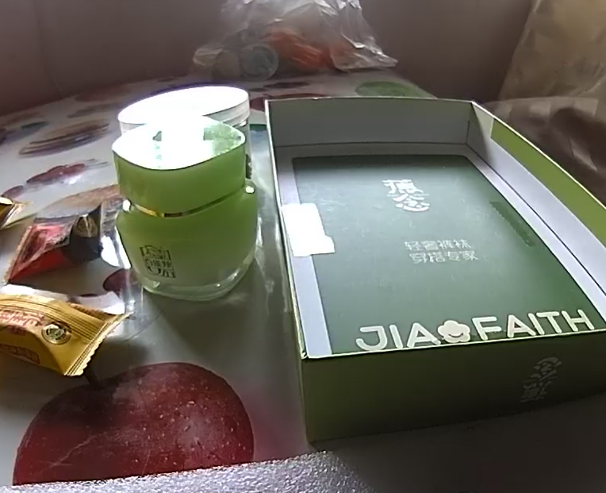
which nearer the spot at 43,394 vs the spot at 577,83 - The spot at 43,394.
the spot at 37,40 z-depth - 602 mm.
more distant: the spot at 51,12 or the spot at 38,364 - The spot at 51,12.
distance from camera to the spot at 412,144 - 341 mm.
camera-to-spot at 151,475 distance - 129 mm.
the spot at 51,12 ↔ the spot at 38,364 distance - 639 mm.
